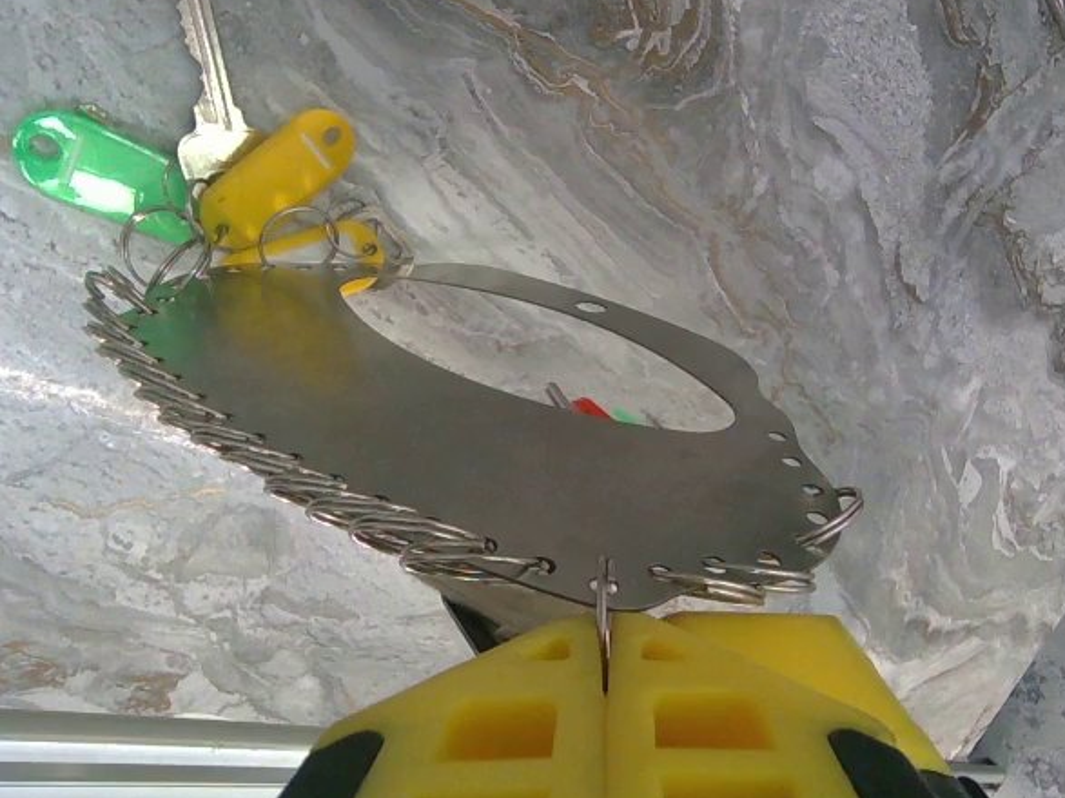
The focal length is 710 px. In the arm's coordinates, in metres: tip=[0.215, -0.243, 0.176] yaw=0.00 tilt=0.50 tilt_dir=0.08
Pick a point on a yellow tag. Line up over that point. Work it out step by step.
Yellow tag: at (271, 160)
Going straight down, the gripper lands at: (352, 321)
Error right in the image ≈ -0.017 m
Error up in the image ≈ 0.051 m
Image right, in the arm's axes = (cos(yaw), sin(yaw)) = (cos(0.00), sin(0.00)) = (1.000, 0.000)
Image up, in the arm's axes = (-sin(yaw), cos(yaw)) = (0.000, 1.000)
Move = error right * image right + error up * image up = -0.017 * (1.000, 0.000) + 0.051 * (0.000, 1.000) = (-0.017, 0.051) m
Goal = tip + move = (0.215, -0.243) + (-0.017, 0.051) = (0.198, -0.192) m
Length of the move = sqrt((-0.017)^2 + 0.051^2) = 0.054 m
Lined up already (within 0.02 m)? 0.054 >= 0.02, so no
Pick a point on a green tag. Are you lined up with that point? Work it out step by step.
Green tag: at (84, 160)
Going straight down, the gripper lands at: (352, 321)
Error right in the image ≈ -0.060 m
Error up in the image ≈ 0.053 m
Image right, in the arm's axes = (cos(yaw), sin(yaw)) = (cos(0.00), sin(0.00)) = (1.000, 0.000)
Image up, in the arm's axes = (-sin(yaw), cos(yaw)) = (0.000, 1.000)
Move = error right * image right + error up * image up = -0.060 * (1.000, 0.000) + 0.053 * (0.000, 1.000) = (-0.060, 0.053) m
Goal = tip + move = (0.215, -0.243) + (-0.060, 0.053) = (0.155, -0.190) m
Length of the move = sqrt((-0.060)^2 + 0.053^2) = 0.080 m
Lined up (within 0.02 m)? 0.080 >= 0.02, so no
